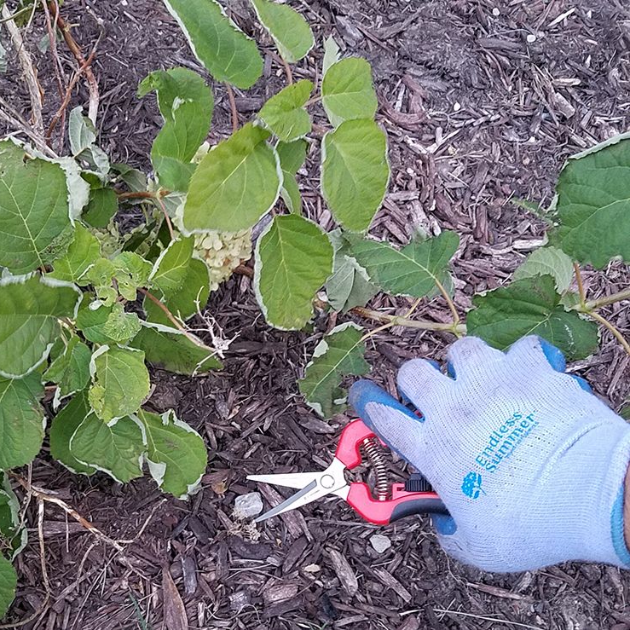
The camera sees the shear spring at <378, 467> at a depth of 64.9 cm.
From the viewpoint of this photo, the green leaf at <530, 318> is 61.0 cm away.
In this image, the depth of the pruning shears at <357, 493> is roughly 64.6 cm.
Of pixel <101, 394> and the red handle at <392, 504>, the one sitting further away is the red handle at <392, 504>.
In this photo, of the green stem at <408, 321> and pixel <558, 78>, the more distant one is pixel <558, 78>.
